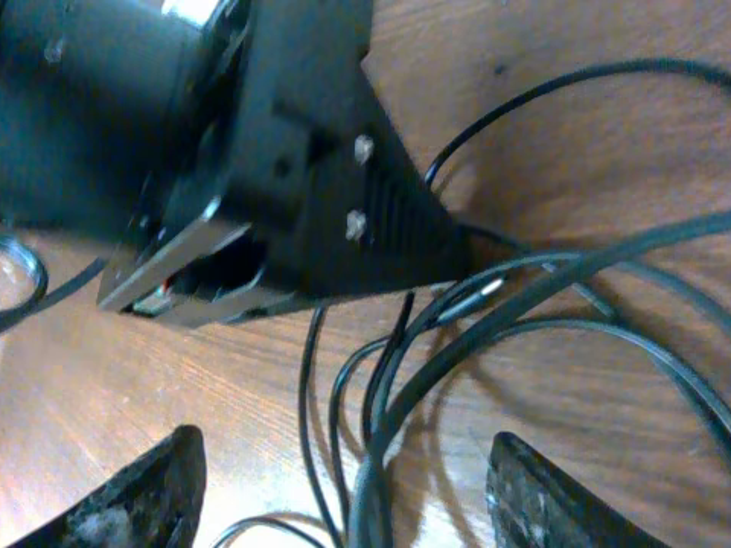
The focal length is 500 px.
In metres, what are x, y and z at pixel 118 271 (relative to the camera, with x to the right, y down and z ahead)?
(-0.060, -0.001, 0.118)

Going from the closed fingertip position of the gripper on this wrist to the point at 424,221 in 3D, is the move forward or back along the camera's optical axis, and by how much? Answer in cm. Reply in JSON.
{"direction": "forward", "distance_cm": 4.9}

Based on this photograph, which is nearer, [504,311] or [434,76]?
[504,311]

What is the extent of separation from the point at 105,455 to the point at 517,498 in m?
0.33

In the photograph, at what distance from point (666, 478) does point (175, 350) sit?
10.24 inches

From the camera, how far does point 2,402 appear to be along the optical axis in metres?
0.55

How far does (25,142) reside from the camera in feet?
0.27

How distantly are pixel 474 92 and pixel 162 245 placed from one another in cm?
14.6

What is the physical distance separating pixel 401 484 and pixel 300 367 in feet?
0.23

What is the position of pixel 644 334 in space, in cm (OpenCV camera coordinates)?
(7.4, 1.6, 13.2)

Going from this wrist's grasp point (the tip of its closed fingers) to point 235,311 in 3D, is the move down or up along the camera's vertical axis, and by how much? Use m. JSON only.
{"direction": "up", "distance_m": 0.025}

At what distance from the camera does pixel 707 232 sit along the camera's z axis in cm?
12.7

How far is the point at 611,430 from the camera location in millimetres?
132

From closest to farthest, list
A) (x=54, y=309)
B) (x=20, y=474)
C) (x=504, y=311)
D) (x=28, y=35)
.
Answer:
(x=28, y=35) < (x=504, y=311) < (x=20, y=474) < (x=54, y=309)

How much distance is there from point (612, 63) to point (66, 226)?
0.530ft

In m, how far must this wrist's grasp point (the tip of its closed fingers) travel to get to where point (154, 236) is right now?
0.06

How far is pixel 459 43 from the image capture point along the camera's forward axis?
20.6cm

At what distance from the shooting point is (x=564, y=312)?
148 millimetres

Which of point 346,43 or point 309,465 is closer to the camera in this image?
point 346,43

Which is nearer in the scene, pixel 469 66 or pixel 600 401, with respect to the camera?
pixel 600 401

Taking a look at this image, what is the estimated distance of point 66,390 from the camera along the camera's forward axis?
41.3cm

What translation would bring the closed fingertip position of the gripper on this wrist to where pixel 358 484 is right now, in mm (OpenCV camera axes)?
(1, 39, 78)

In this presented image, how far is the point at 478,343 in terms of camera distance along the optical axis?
0.16 metres

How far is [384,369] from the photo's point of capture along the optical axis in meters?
0.18

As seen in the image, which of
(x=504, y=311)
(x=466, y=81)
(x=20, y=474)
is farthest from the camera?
(x=20, y=474)

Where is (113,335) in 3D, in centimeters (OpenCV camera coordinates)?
(-19.4, 4.7, 37.2)

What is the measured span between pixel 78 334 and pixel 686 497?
0.45 metres
